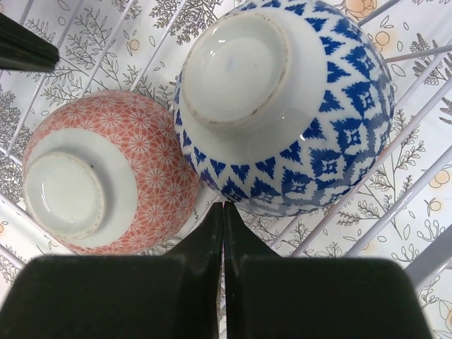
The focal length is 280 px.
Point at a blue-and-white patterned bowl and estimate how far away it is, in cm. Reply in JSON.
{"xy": [284, 99], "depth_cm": 10.0}
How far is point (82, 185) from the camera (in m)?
0.141
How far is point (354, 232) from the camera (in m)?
0.201
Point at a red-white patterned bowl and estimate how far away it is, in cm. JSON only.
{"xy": [110, 183], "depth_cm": 14.4}
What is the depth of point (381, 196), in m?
0.194
